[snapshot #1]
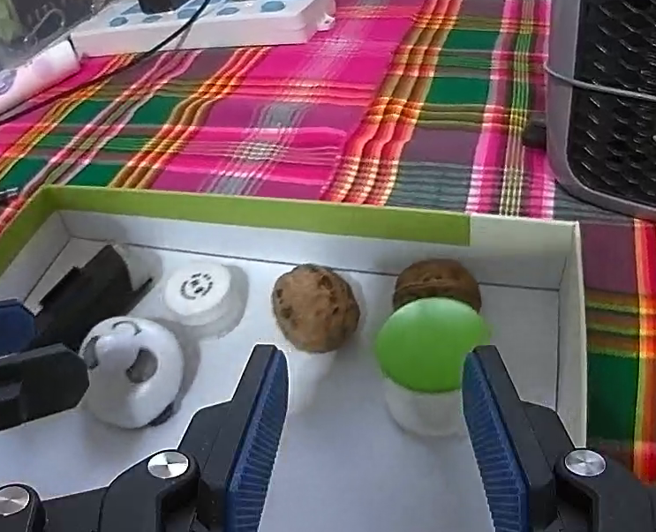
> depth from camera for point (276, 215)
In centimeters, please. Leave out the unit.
20.7
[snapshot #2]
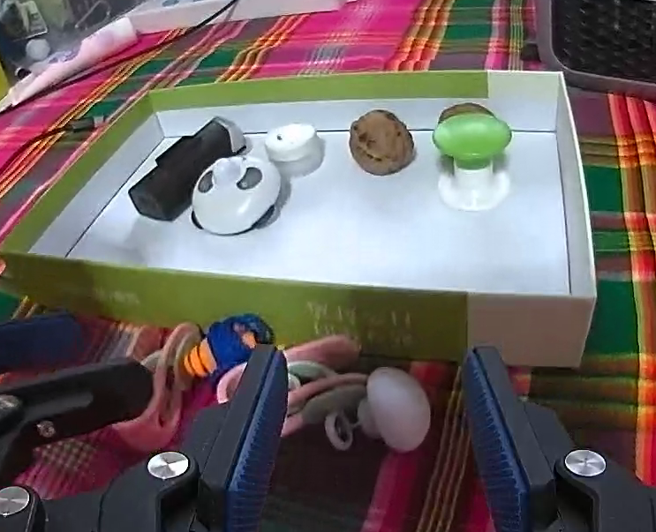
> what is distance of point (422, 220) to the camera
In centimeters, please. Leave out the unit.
22.9
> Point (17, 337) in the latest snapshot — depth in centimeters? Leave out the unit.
16.7
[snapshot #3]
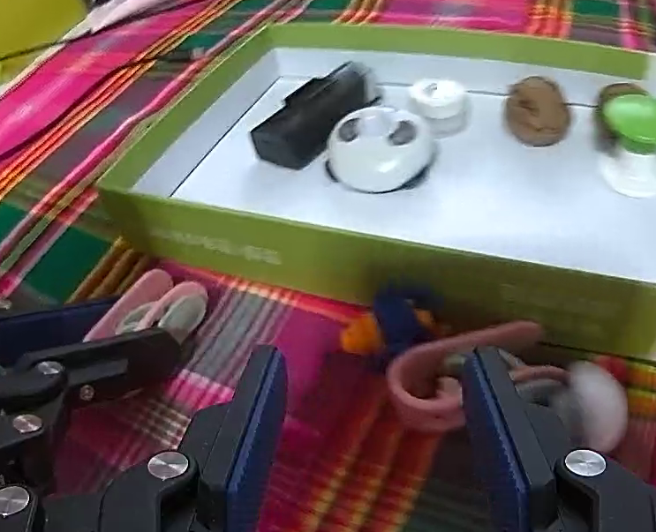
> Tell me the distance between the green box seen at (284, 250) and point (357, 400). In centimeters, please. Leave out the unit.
5.2
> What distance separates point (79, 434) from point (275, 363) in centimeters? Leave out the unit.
9.9
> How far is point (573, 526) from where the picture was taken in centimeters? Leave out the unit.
6.9
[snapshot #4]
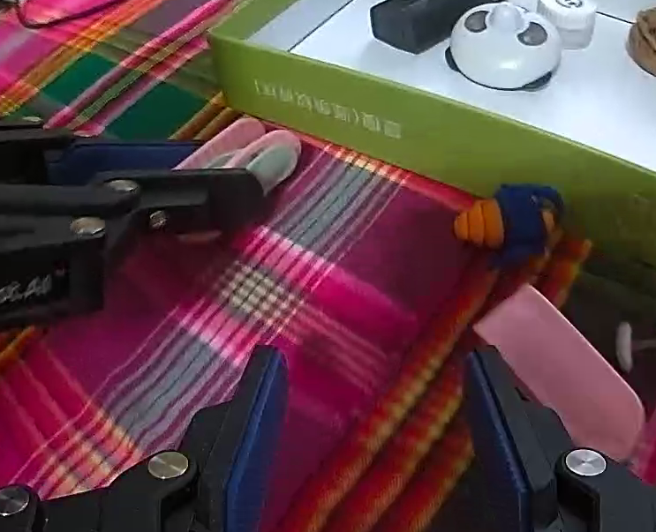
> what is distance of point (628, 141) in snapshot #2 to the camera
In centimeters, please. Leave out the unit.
24.2
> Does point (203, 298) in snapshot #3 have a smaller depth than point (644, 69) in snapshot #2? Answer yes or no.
yes
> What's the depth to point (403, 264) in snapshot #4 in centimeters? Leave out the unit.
16.0
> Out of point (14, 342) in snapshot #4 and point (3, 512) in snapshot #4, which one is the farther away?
point (14, 342) in snapshot #4
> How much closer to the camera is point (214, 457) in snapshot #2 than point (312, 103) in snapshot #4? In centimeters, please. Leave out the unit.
9.3
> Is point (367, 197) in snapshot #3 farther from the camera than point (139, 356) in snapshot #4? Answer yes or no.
yes
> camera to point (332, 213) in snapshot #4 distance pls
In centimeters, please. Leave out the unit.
17.5
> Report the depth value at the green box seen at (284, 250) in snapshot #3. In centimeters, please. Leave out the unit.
17.4
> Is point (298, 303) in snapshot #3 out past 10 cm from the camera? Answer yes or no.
yes
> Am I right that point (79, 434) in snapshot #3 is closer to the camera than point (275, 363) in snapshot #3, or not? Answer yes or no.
no
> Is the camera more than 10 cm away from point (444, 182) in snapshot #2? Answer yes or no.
yes
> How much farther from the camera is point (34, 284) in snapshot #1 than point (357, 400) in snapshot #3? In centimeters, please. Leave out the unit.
8.1
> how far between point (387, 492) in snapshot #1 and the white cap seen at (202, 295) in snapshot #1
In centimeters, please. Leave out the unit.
9.6
